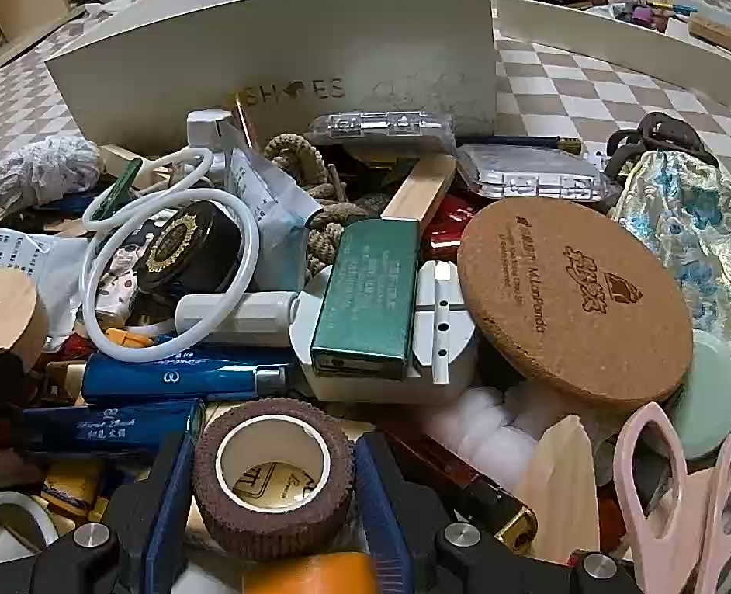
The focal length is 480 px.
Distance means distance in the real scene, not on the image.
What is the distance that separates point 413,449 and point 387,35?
21.3 cm

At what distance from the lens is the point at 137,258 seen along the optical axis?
205mm

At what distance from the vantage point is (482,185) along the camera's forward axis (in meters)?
0.215

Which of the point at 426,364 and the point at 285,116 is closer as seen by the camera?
the point at 426,364

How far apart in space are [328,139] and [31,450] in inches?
7.68

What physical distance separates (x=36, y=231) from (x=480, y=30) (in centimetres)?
30.1

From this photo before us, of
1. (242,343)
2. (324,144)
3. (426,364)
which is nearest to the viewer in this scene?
(426,364)

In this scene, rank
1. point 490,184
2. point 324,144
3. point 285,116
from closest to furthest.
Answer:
point 490,184 → point 324,144 → point 285,116

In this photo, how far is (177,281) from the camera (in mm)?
176

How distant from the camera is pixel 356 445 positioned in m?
0.117

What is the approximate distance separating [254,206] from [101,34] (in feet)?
0.947

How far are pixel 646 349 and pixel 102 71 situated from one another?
34.2cm

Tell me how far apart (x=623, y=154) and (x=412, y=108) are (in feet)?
0.413

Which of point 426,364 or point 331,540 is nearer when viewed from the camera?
point 331,540

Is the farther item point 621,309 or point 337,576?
point 621,309

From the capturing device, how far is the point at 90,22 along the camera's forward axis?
2.597ft

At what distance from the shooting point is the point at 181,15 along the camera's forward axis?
0.776 ft

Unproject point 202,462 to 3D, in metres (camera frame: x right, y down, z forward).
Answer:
(-0.039, 0.041, 0.108)

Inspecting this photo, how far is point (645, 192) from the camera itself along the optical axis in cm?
19.1

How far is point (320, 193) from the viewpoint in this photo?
21.0 centimetres

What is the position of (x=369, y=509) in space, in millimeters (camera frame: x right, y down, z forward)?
(2, 46, 97)

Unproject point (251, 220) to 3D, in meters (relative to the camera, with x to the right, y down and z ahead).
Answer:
(-0.043, -0.029, 0.177)

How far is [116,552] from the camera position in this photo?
0.216ft
